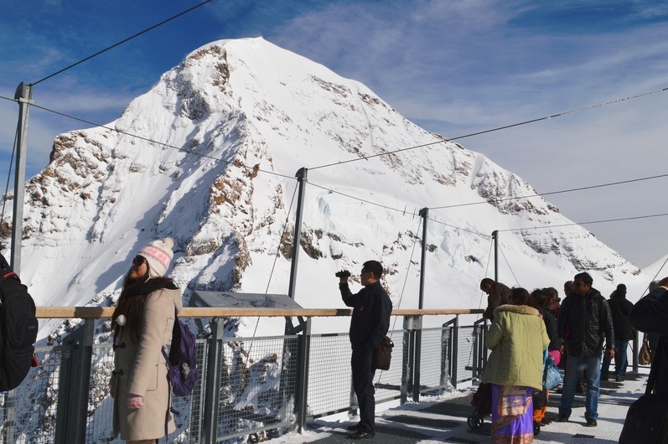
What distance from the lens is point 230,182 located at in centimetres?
6657

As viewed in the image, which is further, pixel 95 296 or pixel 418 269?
pixel 418 269

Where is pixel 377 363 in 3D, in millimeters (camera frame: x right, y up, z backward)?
(417, -1354, -6216)

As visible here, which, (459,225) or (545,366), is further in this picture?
(459,225)

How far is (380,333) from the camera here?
605 centimetres

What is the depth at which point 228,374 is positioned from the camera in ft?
18.4

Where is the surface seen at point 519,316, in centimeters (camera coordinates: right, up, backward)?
(175, -89, -611)

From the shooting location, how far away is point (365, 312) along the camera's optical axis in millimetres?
6125

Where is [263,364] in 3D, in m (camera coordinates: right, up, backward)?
(-0.67, -1.35, -6.10)

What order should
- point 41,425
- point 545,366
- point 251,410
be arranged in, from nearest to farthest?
point 41,425
point 251,410
point 545,366

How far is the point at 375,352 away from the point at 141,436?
3.11 meters

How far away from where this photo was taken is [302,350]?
6288mm

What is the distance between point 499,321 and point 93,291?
58.8m

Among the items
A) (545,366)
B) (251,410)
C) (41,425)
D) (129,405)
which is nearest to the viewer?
(129,405)

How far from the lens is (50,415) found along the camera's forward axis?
4346mm

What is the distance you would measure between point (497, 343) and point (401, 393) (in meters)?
2.28

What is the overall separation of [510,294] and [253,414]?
2848 millimetres

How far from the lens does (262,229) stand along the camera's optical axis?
67539 mm

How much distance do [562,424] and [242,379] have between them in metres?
3.74

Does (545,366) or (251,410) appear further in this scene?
(545,366)

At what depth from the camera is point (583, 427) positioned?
7046mm

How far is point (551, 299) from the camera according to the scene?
8.34m

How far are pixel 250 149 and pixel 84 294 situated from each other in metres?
24.5
